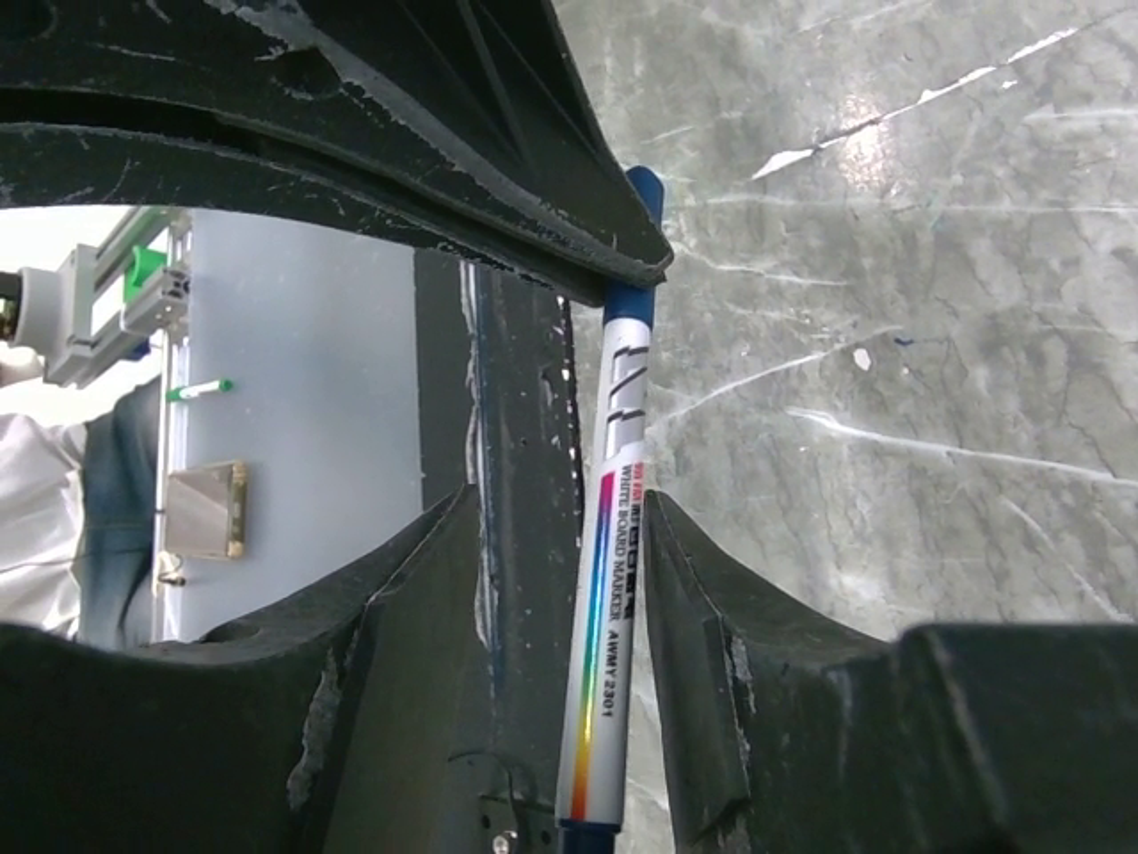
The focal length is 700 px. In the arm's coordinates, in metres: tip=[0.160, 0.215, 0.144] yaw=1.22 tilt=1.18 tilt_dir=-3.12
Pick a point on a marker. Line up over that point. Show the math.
Marker: at (594, 737)
Going straight down, the gripper lands at: (820, 523)
Error right in the image: about 0.023 m (measured parallel to the ground, though from here the point appears left of the landing spot)
Error up in the image: about -0.040 m
Image right, in the arm's axes = (cos(yaw), sin(yaw)) = (cos(1.22), sin(1.22)) = (0.344, 0.939)
Image up, in the arm's axes = (-sin(yaw), cos(yaw)) = (-0.939, 0.344)
Move = error right * image right + error up * image up = 0.023 * (0.344, 0.939) + (-0.040) * (-0.939, 0.344) = (0.045, 0.008) m
New position = tip + move = (0.160, 0.215) + (0.045, 0.008) = (0.205, 0.223) m
Length of the move = sqrt(0.045^2 + 0.008^2) = 0.046 m
Lined up already (within 0.02 m)? 0.046 >= 0.02, so no
